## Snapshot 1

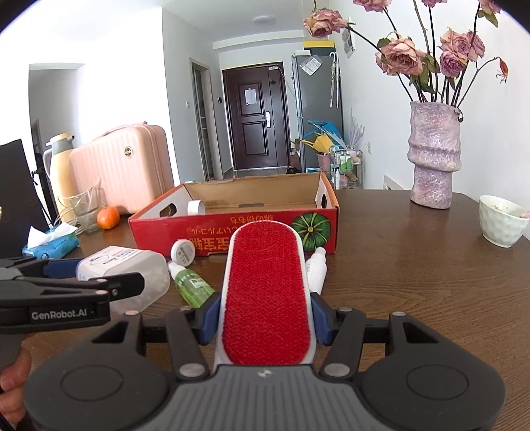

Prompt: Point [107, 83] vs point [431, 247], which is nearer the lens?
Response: point [431, 247]

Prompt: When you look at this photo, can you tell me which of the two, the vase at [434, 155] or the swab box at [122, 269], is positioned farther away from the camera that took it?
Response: the vase

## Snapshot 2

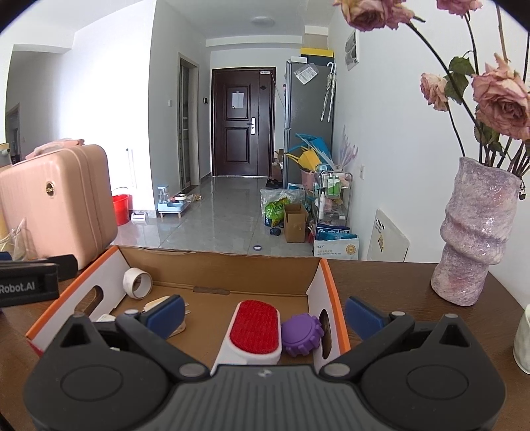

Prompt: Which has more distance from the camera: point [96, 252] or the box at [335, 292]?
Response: point [96, 252]

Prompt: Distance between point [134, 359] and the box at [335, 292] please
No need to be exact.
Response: approximately 24 centimetres

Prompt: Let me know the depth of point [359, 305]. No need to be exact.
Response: approximately 12 centimetres

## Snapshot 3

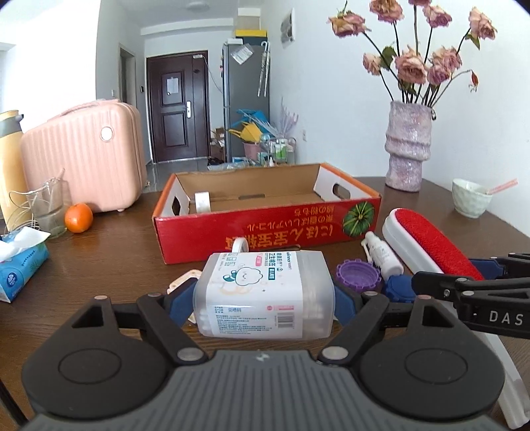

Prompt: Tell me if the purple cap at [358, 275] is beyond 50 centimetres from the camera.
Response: no

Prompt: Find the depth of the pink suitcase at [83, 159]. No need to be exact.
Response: approximately 40 centimetres

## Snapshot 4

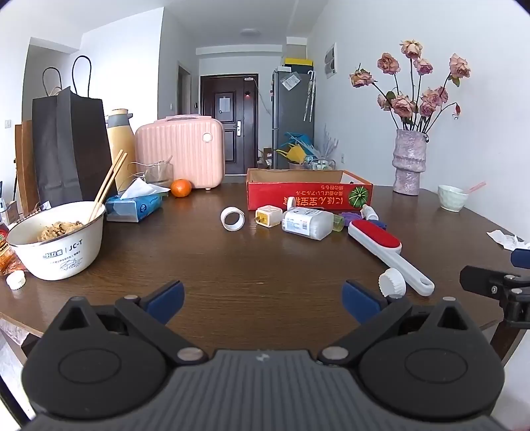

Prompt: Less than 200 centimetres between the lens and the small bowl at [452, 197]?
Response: yes

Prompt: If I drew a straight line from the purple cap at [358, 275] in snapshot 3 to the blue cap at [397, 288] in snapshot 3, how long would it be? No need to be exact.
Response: approximately 5 centimetres

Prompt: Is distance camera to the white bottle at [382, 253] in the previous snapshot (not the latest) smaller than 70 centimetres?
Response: yes

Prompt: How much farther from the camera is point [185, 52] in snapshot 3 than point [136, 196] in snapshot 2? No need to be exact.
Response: 105 centimetres

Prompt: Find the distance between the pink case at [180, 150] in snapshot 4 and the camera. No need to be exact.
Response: approximately 75 centimetres

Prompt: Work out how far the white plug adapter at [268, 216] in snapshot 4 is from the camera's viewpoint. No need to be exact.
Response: approximately 51 centimetres

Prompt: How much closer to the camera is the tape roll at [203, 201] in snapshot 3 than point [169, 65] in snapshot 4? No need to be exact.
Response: 231 centimetres

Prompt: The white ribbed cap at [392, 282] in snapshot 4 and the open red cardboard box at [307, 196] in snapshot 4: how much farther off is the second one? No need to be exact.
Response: approximately 34 centimetres

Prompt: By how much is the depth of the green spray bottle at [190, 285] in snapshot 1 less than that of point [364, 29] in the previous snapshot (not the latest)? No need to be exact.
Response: 10 centimetres

